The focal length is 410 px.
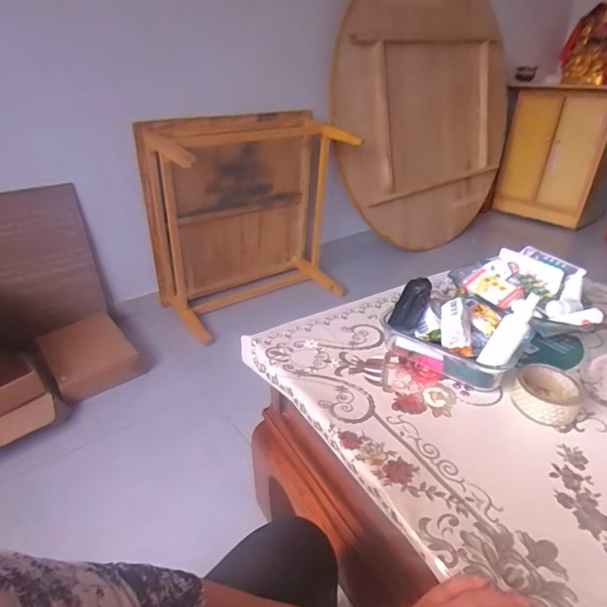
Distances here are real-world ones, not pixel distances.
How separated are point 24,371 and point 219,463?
626 millimetres

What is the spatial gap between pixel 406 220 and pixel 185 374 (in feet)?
4.805

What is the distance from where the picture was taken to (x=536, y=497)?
482 millimetres

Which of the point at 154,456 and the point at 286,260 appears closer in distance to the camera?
the point at 154,456

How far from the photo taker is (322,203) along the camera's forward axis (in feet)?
6.571

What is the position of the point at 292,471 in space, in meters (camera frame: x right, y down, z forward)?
(-0.020, 0.315, 0.774)

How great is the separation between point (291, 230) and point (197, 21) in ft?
4.440

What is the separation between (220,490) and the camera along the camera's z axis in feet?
4.112

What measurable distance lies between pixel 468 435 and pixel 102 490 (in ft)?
3.626

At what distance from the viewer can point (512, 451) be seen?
1.768 feet

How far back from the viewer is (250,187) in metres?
1.786

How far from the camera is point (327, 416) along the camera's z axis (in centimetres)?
59.0

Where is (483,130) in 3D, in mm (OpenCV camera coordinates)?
(1031, -990, 2360)

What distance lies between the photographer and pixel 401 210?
2199mm

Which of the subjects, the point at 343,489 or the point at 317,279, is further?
the point at 317,279

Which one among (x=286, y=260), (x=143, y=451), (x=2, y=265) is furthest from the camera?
(x=286, y=260)

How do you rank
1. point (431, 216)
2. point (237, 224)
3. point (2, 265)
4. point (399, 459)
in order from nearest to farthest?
point (399, 459), point (2, 265), point (237, 224), point (431, 216)

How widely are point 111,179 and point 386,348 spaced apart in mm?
1216

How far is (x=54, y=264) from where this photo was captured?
1505mm

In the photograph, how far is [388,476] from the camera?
1.658ft

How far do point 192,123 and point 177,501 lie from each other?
4.144ft

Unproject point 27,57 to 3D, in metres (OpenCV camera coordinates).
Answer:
(-0.495, -0.440, 0.740)

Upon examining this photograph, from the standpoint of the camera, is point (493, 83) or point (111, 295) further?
point (493, 83)
